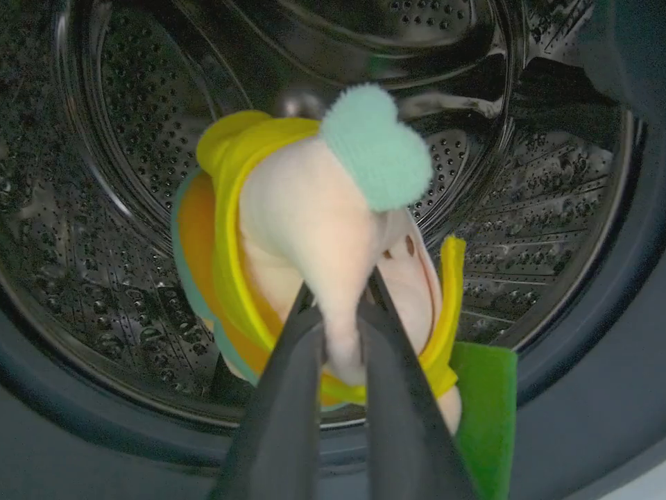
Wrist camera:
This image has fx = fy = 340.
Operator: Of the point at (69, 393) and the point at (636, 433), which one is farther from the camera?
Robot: The point at (69, 393) lies farther out.
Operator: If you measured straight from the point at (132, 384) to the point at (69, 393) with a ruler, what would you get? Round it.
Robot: Estimated: 4cm.
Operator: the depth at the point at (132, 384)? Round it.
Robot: Depth: 22cm.
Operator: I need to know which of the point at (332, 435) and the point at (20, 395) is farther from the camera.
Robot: That's the point at (332, 435).
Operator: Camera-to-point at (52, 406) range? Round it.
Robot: It's about 17cm away.
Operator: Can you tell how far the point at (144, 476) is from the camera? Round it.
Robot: The point at (144, 476) sits about 19cm away.
